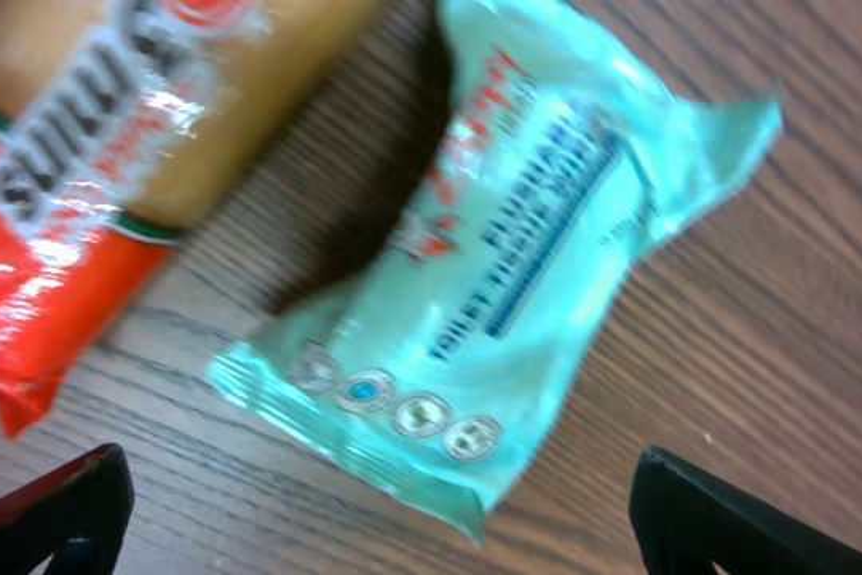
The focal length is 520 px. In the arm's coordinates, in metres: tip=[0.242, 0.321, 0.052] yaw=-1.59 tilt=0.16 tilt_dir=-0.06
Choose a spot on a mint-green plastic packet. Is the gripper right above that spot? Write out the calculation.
Mint-green plastic packet: pixel (409, 372)
Where the gripper would land: (377, 349)
Offset right in the picture ≈ 0.007 m
Offset up in the picture ≈ 0.012 m, after correcting for the viewing angle (in raw pixels, the point is below the landing spot)
Picture right, in the arm's axes = (cos(yaw), sin(yaw)) = (cos(-1.59), sin(-1.59)) = (-0.019, -1.000)
Picture up, in the arm's axes = (-sin(yaw), cos(yaw)) = (1.000, -0.019)
Move = offset right × picture right + offset up × picture up = 0.007 × (-0.019, -1.000) + 0.012 × (1.000, -0.019) = (0.012, -0.007) m
Goal = tip + move = (0.242, 0.321) + (0.012, -0.007) = (0.254, 0.314) m
Length of the move = √(0.012² + (-0.007)²) = 0.014 m
Lined up (within 0.02 m)? 0.014 < 0.02, so yes
